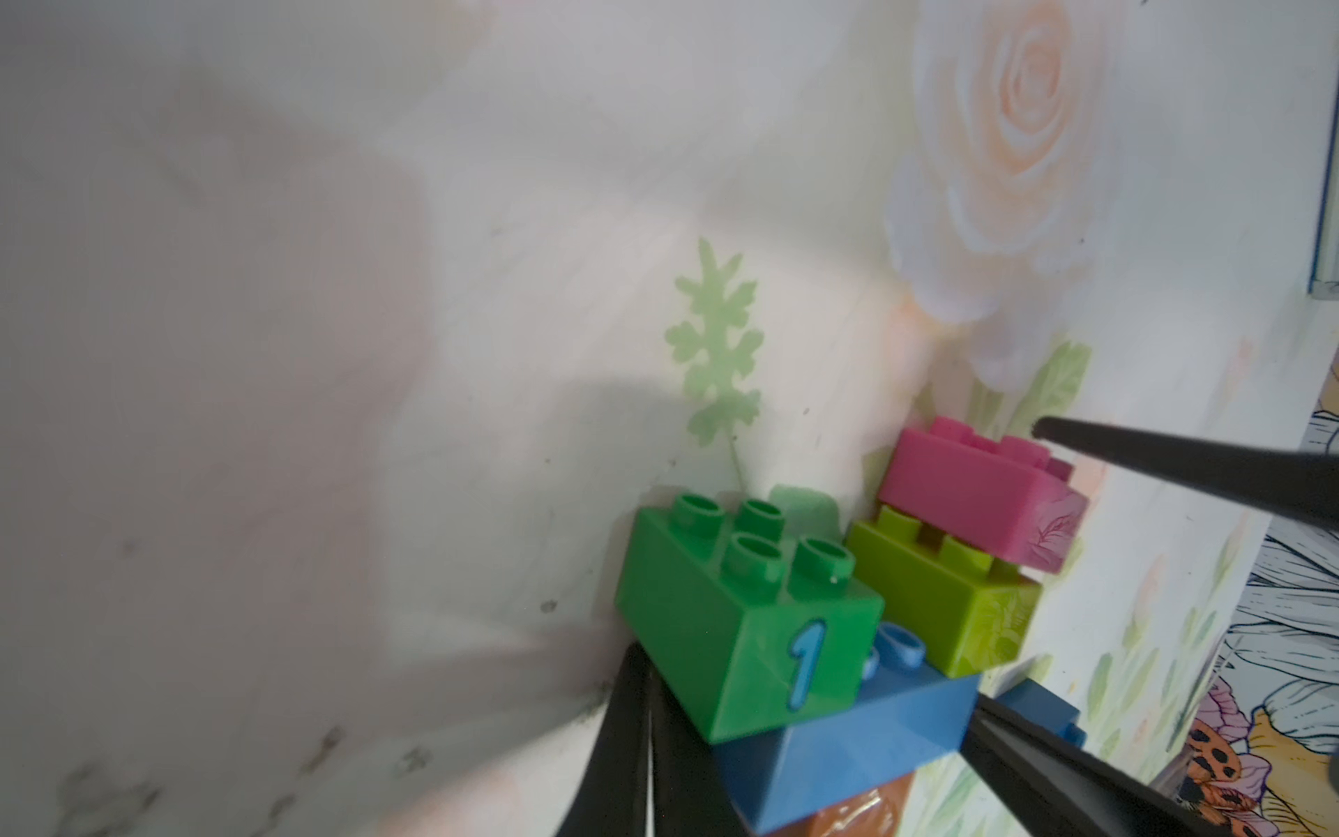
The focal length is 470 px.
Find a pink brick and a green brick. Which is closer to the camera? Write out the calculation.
Pink brick: pixel (992, 492), depth ≈ 10.4 cm
Green brick: pixel (750, 614), depth ≈ 6.4 cm
Depths: 6.4 < 10.4
Closer to the camera: green brick
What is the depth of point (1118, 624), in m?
0.265
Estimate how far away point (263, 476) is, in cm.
6.0
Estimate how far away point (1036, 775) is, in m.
0.104
